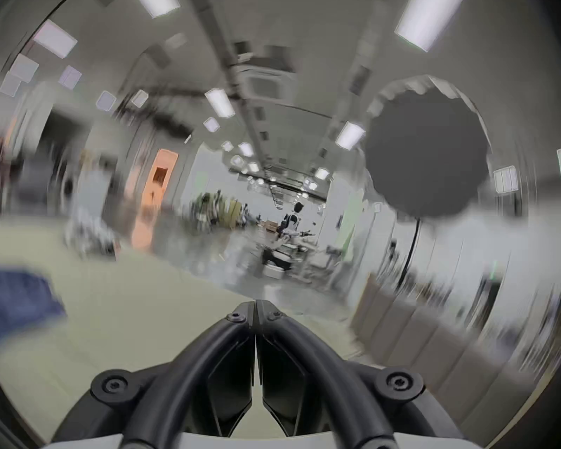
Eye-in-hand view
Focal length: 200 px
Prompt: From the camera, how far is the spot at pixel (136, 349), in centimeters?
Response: 38.7 cm.

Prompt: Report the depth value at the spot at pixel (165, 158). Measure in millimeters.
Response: 6881 mm.

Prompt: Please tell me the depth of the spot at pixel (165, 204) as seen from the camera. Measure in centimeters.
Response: 686.6 cm.

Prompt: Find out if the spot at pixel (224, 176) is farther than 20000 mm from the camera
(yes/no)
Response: No.

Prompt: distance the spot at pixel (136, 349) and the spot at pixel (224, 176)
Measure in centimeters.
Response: 804.5 cm.

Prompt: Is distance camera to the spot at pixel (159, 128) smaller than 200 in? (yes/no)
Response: No.

